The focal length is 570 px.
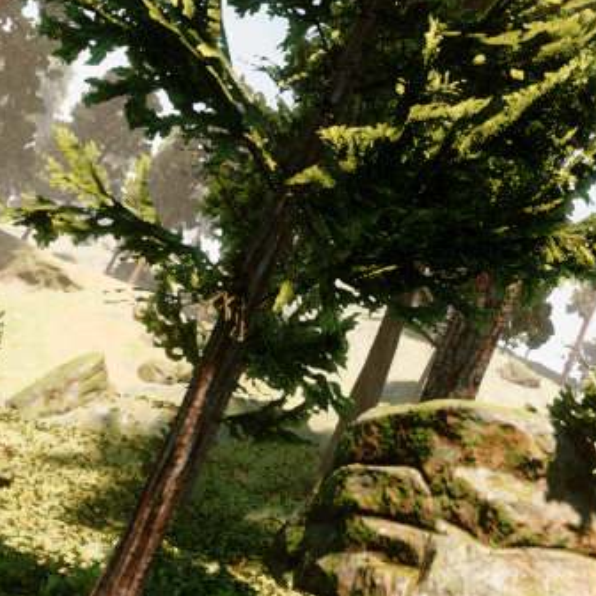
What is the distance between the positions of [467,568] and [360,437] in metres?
4.26

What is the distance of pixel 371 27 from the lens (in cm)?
883

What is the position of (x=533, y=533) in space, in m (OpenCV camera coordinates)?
(5.08, 5.03, 12.49)

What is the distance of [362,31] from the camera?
28.9 ft

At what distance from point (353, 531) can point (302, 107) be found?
1267 cm

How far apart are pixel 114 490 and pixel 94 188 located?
19.3 metres

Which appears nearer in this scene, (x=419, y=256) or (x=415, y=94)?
(x=419, y=256)

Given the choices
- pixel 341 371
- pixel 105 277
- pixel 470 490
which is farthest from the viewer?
pixel 341 371

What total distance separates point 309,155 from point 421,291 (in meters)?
25.0

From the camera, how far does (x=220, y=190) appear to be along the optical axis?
17965mm

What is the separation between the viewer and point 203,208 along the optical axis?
66.0 ft

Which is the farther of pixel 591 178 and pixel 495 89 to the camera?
pixel 495 89

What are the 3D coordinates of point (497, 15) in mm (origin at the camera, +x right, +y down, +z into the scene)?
(2846, -4035, 7808)

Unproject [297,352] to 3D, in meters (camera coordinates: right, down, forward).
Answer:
(-0.01, 0.98, 10.60)

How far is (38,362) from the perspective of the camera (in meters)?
46.8

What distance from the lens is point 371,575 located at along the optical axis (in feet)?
42.0

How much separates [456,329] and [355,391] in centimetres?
1474

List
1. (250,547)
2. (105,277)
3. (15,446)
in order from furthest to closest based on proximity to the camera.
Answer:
(105,277), (15,446), (250,547)

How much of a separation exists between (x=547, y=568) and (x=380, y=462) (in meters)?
4.34

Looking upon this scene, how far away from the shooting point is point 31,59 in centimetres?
6330

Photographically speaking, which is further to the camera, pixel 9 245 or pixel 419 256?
pixel 9 245

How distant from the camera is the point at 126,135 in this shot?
7351cm

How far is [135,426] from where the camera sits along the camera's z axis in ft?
113
